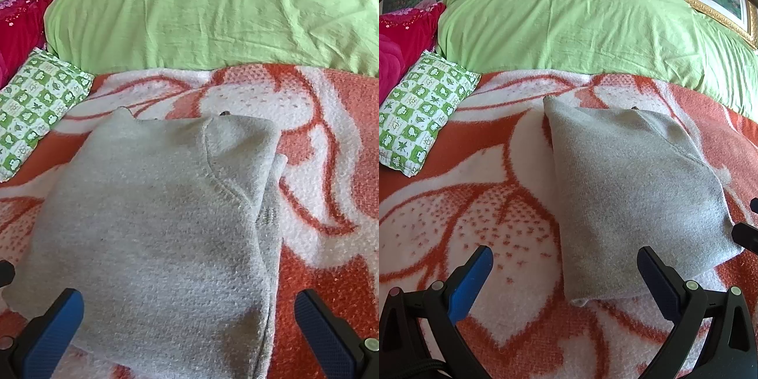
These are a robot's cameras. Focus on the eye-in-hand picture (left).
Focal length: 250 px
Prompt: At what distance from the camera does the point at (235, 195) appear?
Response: about 19 cm

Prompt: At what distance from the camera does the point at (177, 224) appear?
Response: about 18 cm

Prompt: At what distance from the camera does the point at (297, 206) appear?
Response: about 27 cm

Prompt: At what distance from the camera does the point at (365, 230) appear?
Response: about 22 cm

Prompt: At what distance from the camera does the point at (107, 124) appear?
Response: about 32 cm

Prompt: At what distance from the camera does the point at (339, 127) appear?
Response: about 33 cm

